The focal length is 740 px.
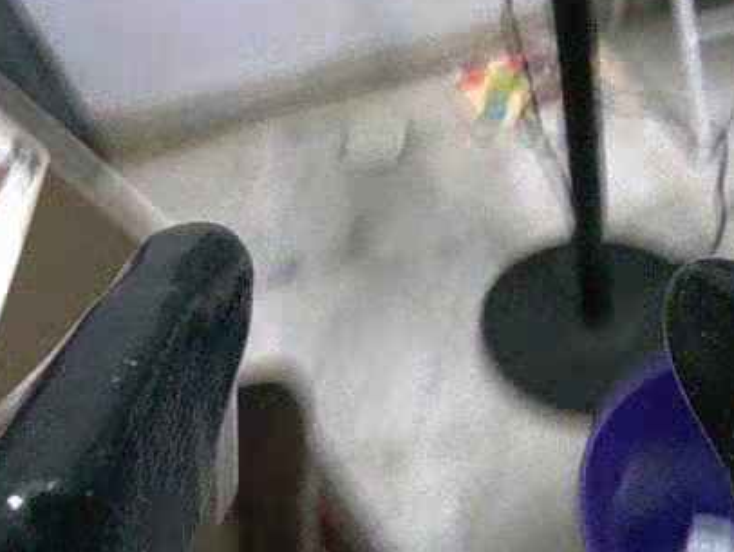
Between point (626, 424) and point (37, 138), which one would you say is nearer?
point (37, 138)

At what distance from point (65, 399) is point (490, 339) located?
867 mm

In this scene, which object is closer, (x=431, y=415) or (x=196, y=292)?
(x=196, y=292)

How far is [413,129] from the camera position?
123.2cm

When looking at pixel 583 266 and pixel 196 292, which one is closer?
pixel 196 292

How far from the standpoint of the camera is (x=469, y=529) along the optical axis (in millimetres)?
795

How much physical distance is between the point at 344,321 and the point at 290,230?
0.210 meters

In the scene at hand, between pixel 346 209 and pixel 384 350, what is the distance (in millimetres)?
278

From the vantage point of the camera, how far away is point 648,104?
1.139 m

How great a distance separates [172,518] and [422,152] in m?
1.139

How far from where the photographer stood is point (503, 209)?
3.493 feet

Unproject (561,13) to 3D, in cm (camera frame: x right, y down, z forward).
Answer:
(16.6, -22.4, 61.1)

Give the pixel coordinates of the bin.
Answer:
(666, 527)

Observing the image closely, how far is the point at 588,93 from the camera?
0.664 m

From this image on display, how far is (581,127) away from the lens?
0.690m

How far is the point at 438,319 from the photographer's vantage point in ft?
3.167

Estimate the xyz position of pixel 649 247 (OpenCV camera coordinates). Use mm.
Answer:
(368, -38, 940)

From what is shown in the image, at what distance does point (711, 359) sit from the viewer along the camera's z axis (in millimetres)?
90
